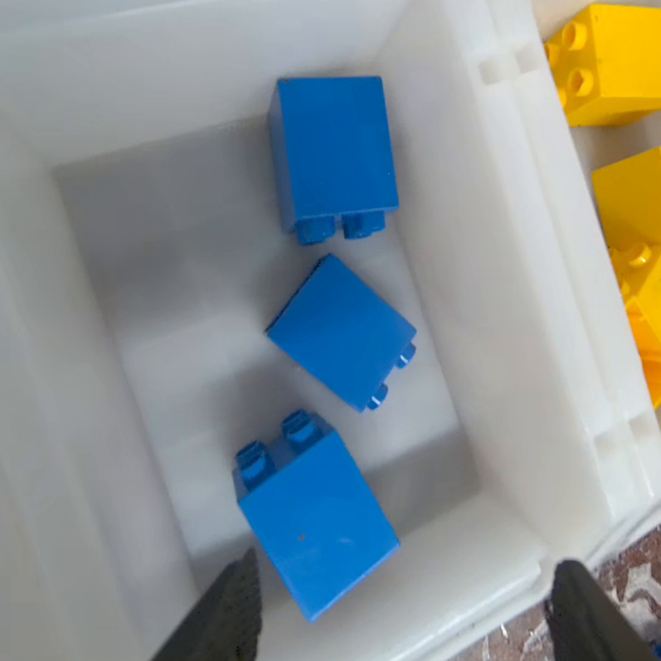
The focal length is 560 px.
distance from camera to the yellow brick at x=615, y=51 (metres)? 0.20 metres
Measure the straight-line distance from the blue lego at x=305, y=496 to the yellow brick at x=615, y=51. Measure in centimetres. 17 centimetres
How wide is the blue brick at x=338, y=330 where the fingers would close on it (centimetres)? 4 centimetres
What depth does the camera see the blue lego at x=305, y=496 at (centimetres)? 15 centimetres
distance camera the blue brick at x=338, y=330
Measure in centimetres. 18 centimetres
